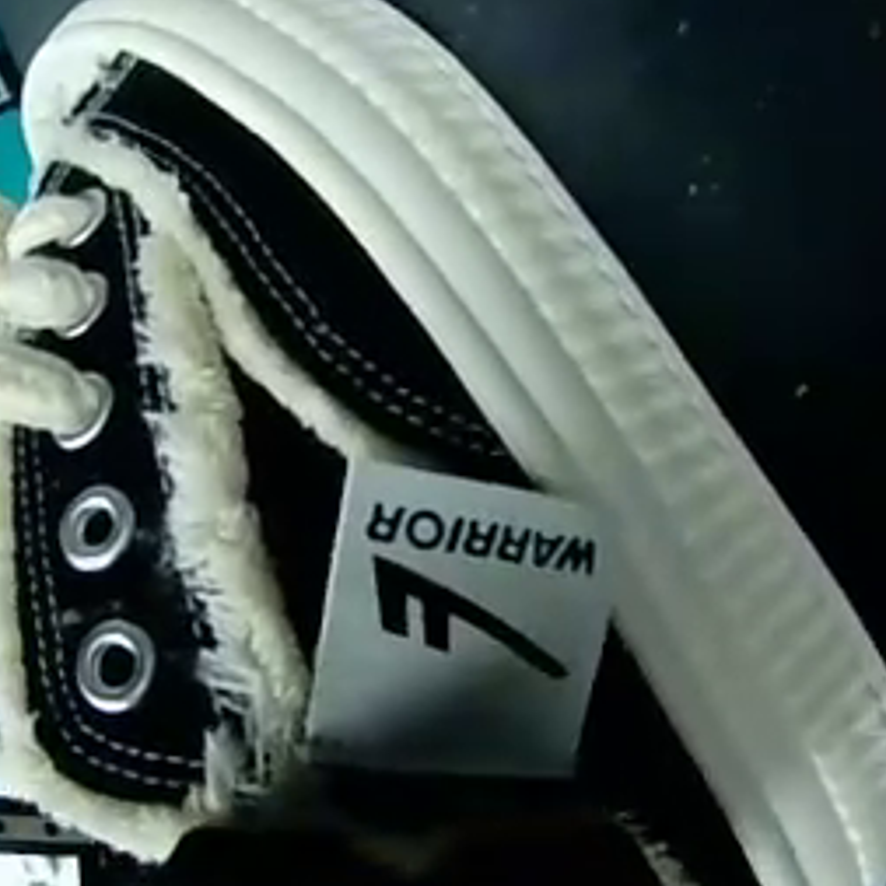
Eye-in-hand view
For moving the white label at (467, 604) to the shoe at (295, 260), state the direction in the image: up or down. up
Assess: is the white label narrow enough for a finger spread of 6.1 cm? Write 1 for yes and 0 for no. 1
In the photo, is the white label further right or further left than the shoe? right
